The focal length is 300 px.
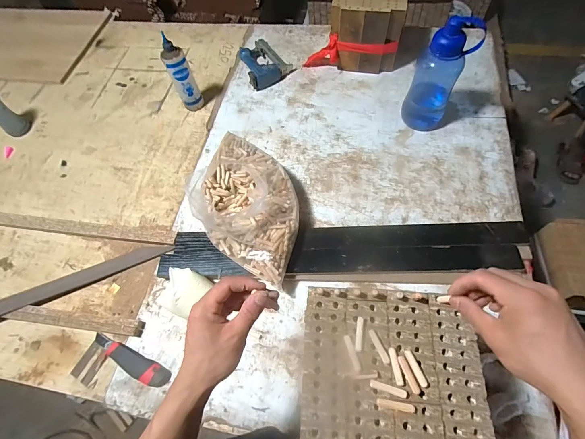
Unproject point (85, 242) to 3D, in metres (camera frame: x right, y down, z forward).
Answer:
(-0.516, 0.058, 0.757)

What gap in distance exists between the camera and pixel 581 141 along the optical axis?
1560 millimetres

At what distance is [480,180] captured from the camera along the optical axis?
0.744m

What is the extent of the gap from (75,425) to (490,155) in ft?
5.957

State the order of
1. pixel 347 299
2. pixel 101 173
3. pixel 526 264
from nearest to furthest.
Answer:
pixel 347 299 → pixel 526 264 → pixel 101 173

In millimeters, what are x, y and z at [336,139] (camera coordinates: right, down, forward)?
(122, -220, 837)

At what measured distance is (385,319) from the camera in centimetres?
37.5

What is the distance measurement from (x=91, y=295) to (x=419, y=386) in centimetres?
69.3

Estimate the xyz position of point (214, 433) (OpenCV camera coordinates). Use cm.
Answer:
(-14.3, 39.1, 55.7)

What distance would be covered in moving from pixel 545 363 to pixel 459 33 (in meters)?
0.635

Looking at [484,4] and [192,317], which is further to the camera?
[484,4]

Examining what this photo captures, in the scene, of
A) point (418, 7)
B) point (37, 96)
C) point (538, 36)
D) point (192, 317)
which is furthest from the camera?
point (538, 36)

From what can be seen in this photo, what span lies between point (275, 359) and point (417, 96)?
0.697 m

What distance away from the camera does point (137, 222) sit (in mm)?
775

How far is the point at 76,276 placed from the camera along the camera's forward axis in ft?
2.355

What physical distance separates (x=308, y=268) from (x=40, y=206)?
74.5 cm

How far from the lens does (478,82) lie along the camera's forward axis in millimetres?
864

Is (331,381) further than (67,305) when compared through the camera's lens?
No

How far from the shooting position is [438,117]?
0.783 meters

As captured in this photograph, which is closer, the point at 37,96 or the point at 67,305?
the point at 67,305

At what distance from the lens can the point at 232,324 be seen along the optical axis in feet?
1.093

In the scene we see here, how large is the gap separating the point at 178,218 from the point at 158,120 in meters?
0.356

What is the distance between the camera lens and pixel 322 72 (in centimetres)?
95.3
